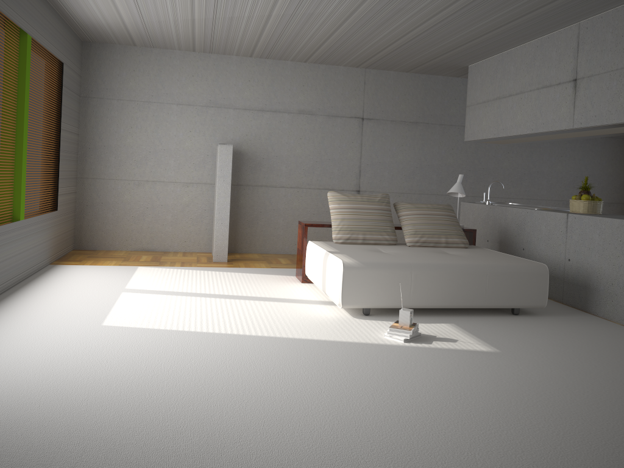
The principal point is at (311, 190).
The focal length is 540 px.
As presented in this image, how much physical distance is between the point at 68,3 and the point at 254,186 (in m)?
3.74

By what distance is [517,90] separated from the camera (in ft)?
23.3

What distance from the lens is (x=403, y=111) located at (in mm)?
9176

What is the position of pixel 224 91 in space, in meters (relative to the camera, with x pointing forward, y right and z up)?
(8.54, -1.39, 1.57)

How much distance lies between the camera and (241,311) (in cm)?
498

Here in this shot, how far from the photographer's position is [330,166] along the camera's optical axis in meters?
8.94

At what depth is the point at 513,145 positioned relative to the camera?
963cm

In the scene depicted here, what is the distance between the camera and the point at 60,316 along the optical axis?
4488 mm

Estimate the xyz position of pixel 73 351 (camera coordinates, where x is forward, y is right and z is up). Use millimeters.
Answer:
(3659, -1621, -1090)

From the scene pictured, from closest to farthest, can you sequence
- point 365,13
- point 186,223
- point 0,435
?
point 0,435 < point 365,13 < point 186,223

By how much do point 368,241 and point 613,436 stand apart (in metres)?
3.64

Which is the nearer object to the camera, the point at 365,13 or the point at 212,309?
the point at 212,309

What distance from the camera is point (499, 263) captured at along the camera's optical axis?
5.30 meters

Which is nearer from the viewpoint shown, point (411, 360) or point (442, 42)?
point (411, 360)

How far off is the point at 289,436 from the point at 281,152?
21.1ft

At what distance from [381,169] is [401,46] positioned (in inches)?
93.3

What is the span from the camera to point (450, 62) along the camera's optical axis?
8.25 metres

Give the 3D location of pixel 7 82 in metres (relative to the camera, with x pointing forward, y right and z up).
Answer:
(5.52, -3.13, 1.11)

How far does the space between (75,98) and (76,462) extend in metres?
6.54

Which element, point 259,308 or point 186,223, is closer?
point 259,308

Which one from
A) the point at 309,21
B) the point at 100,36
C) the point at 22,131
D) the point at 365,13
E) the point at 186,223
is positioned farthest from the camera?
the point at 186,223

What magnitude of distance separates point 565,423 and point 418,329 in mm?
1618

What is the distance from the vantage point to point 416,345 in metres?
4.20
